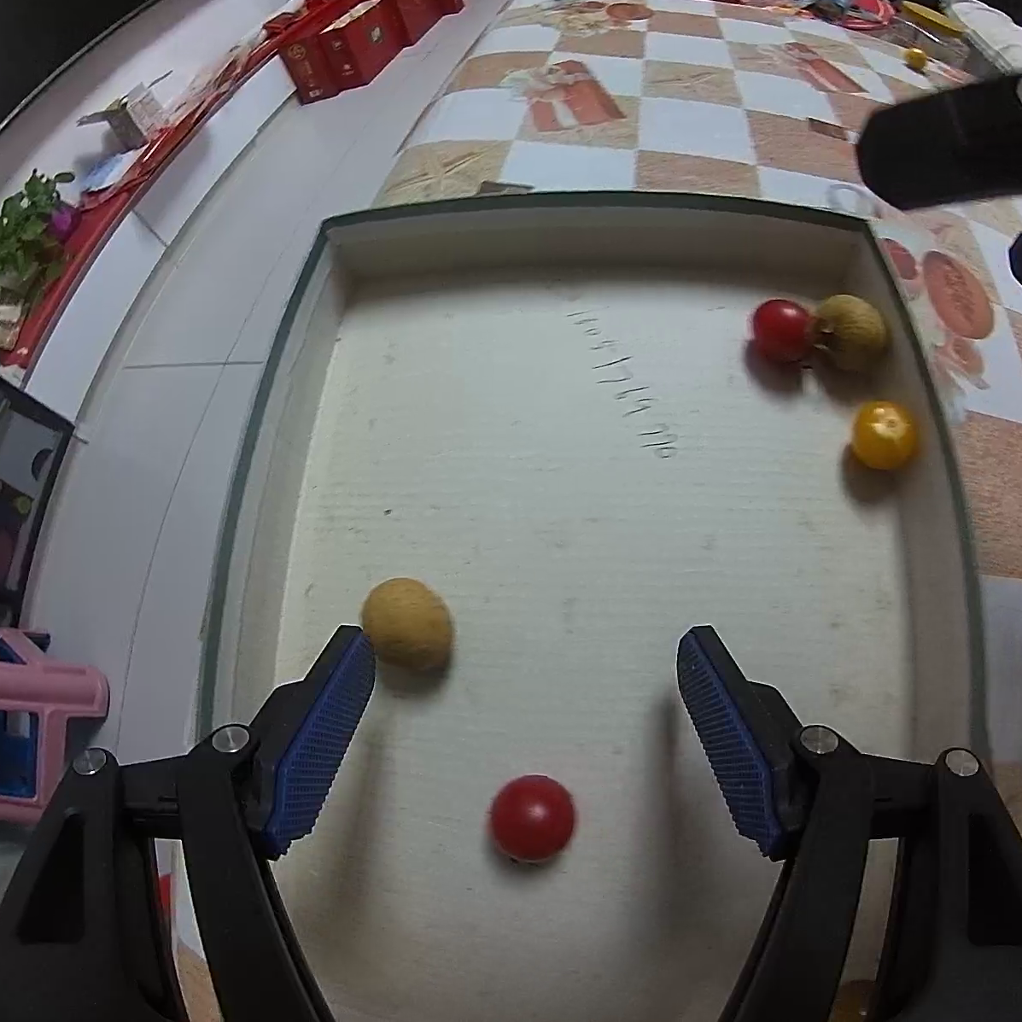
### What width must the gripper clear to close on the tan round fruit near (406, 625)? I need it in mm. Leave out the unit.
26

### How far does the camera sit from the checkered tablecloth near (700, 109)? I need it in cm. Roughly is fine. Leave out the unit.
23

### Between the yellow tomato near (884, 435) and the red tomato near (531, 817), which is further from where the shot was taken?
yellow tomato

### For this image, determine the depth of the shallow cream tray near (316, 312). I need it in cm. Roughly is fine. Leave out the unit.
18

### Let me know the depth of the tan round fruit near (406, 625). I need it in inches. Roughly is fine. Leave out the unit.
5

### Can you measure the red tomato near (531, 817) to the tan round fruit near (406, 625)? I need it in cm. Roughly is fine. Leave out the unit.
6

